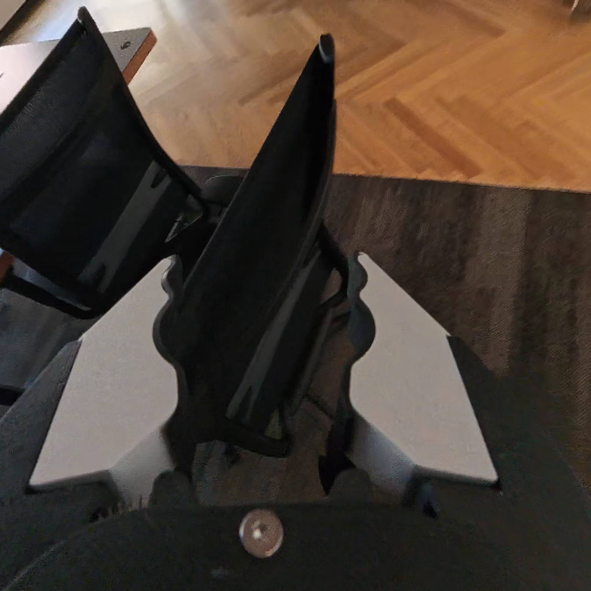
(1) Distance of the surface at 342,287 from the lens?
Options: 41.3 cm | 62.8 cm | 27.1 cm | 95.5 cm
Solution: 95.5 cm
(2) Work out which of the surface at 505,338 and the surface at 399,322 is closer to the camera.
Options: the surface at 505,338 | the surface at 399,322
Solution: the surface at 399,322
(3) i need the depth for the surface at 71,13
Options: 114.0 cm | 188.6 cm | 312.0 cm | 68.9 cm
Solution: 312.0 cm
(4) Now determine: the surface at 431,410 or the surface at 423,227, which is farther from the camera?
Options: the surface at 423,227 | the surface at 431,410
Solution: the surface at 423,227
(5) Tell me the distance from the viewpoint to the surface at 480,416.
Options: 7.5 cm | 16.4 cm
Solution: 7.5 cm
